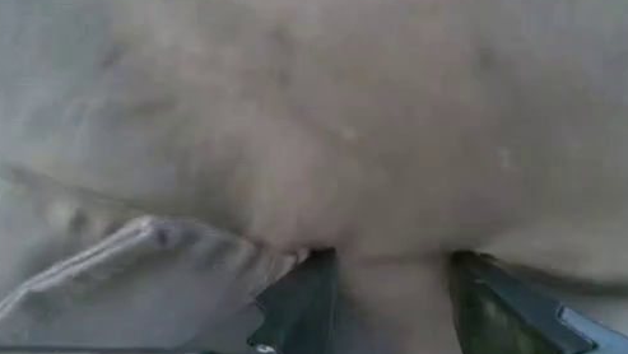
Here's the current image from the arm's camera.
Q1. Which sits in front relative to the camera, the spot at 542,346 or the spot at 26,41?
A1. the spot at 542,346

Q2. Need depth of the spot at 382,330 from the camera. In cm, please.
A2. 10.3 centimeters

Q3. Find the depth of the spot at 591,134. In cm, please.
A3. 9.4 centimeters

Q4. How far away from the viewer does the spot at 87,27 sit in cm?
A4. 10.4 centimeters

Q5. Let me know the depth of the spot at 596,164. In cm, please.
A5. 9.4 centimeters

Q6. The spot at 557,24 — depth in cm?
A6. 9.3 centimeters

